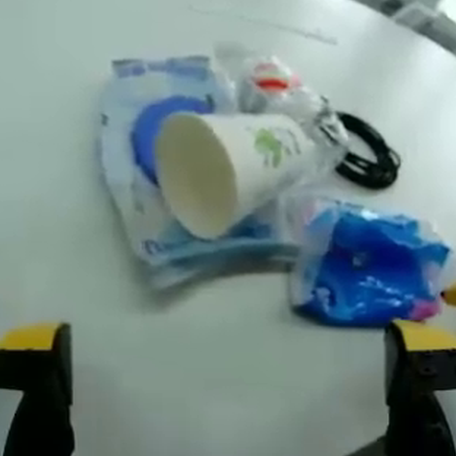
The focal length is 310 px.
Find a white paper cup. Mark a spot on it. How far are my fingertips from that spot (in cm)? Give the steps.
Where the fingertips would meet: pixel (219, 314), depth ≈ 12.4 cm
White paper cup: pixel (221, 165), depth ≈ 14.9 cm
Ahead = object depth - fingertip depth = 14.9 - 12.4 = 2.5 cm
Right of the fingertips ≈ 0.0 cm
Down from the fingertips ≈ -6.4 cm
Distance = √(ahead² + right² + down²) = √(2.5² + 0.0² + (-6.4)²) = 6.9 cm
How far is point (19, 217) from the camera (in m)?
0.171
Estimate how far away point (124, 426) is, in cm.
12.1
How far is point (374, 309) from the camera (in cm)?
19.4
